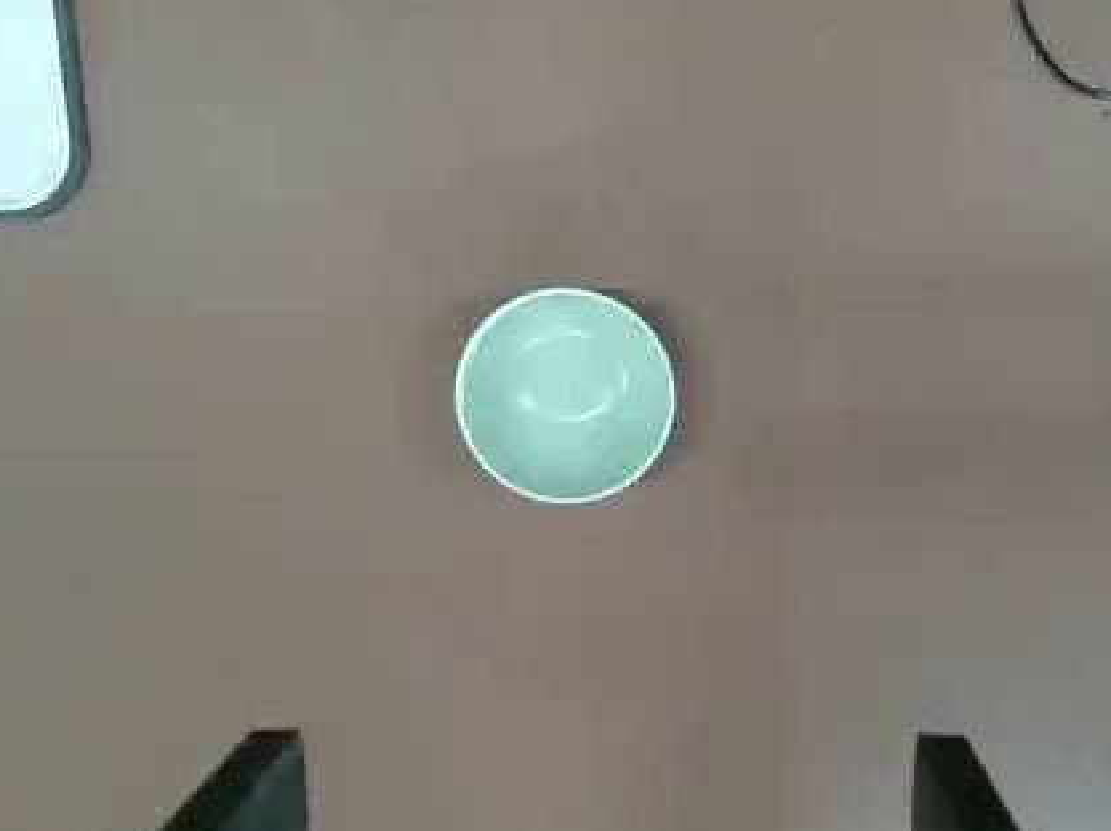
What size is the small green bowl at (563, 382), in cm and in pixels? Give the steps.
Real span ≈ 12.2 cm
Edges: (456, 396), (675, 396)
Apparent span = 675 - 456 = 219 px
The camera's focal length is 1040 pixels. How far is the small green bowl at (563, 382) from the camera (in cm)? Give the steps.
Depth = focal length × real span / apparent span = 1040 × 12.2 / 219 = 57.9 cm
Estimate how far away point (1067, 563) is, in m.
0.654
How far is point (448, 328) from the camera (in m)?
0.611
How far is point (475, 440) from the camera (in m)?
0.580
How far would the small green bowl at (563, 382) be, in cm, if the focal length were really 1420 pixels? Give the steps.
Depth = focal length × real span / apparent span = 1420 × 12.2 / 219 = 79.1 cm
